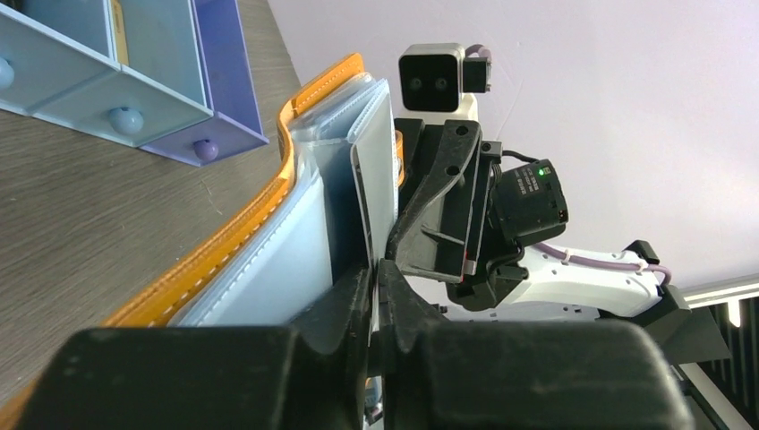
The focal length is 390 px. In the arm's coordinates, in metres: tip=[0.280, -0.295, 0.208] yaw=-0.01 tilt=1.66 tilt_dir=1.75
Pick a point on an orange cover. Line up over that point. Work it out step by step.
Orange cover: at (149, 311)
Spot straight below the gripper: (25, 372)
Error right in the image: about -0.060 m, after correcting for the viewing angle (in raw pixels, the point is right of the landing spot)
Error up in the image: about -0.061 m, after correcting for the viewing angle (in raw pixels, the point is above the landing spot)
Image right, in the arm's axes = (cos(yaw), sin(yaw)) = (cos(-0.01), sin(-0.01)) = (1.000, -0.010)
Image up, in the arm's axes = (-sin(yaw), cos(yaw)) = (0.010, 1.000)
Move = error right * image right + error up * image up = -0.060 * (1.000, -0.010) + (-0.061) * (0.010, 1.000) = (-0.061, -0.060) m
New position = tip + move = (0.280, -0.295) + (-0.061, -0.060) = (0.219, -0.355) m
Distance to move = sqrt((-0.061)^2 + (-0.060)^2) = 0.086 m
Already lined up (within 0.02 m)? 0.086 >= 0.02, so no
